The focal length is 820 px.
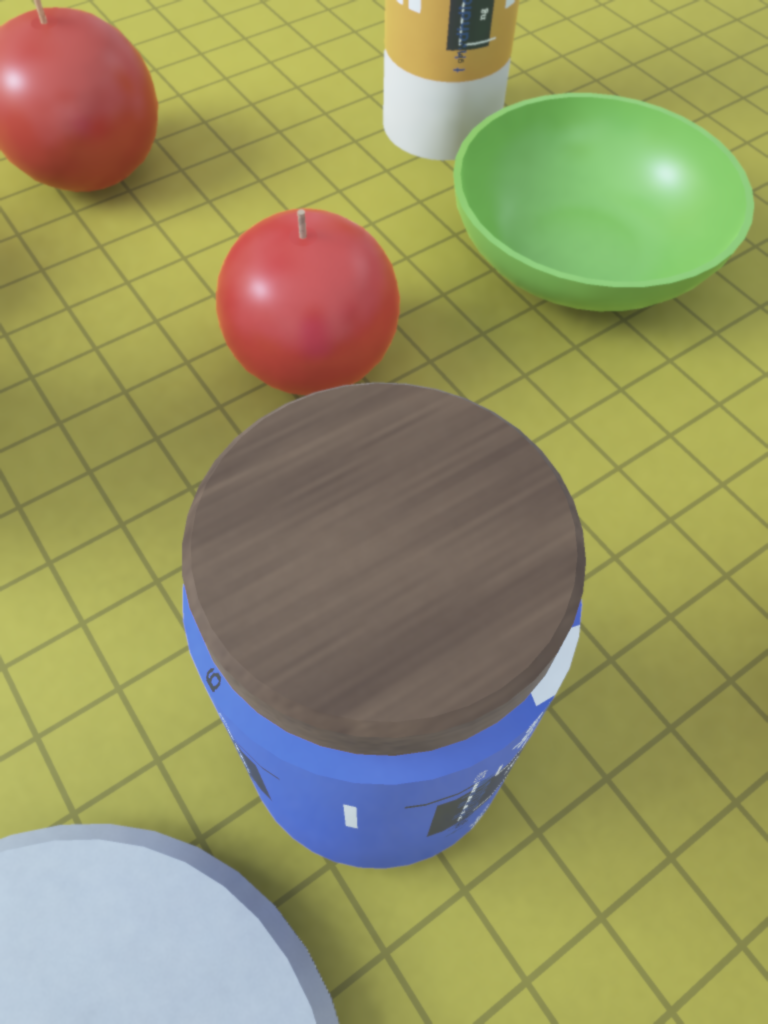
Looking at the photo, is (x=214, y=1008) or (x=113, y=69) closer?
(x=214, y=1008)

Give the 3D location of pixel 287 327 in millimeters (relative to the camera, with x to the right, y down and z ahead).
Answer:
(-33, -63, 281)

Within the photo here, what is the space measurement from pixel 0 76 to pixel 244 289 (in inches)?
6.17

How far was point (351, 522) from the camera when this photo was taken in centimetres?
15.1

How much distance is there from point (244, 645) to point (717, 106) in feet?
1.407

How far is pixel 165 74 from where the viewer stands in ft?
1.447

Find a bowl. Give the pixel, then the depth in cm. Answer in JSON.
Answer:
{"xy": [600, 200], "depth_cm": 38.7}

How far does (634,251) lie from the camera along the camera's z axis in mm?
370

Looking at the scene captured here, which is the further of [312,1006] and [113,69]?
[113,69]

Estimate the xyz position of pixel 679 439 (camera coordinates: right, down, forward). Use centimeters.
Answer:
(11.5, -2.8, 32.1)

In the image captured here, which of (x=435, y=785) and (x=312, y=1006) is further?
(x=312, y=1006)

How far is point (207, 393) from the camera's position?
32.9 centimetres

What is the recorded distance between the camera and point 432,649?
138 millimetres

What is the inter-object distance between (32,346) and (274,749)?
254 mm

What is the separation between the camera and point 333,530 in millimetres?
150

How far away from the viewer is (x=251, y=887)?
22.3cm

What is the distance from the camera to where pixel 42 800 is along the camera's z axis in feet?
0.810

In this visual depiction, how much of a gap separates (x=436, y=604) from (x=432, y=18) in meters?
0.308
